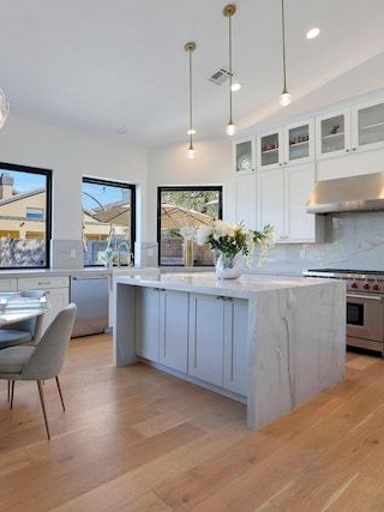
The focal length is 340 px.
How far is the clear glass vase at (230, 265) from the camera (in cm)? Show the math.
Edge pixels: (215, 265), (243, 265)
True span ≈ 23.4 cm
Apparent span = 243 − 215 = 28 px
Depth = focal length × true span ÷ apparent span = 340 × 23.4 ÷ 28 = 284.1 cm
